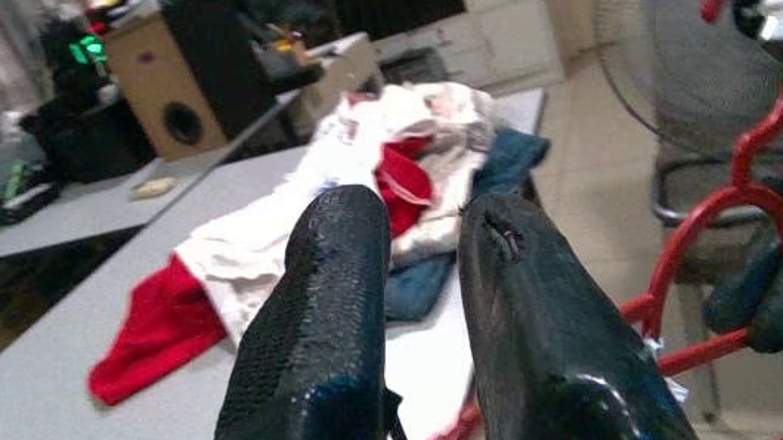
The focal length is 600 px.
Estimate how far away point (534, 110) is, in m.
0.846
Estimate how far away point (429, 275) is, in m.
0.568
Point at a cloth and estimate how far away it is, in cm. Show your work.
Pixel: (170, 325)
Endpoints: (93, 367), (205, 293)
Size in the image = √((205 − 93)² + (367 − 293)²) = 134 px
Physical size ≈ 14.4 cm
Depth = focal length × physical size / size in the image = 600 × 14.4 / 134 = 64.5 cm
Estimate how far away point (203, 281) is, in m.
0.631
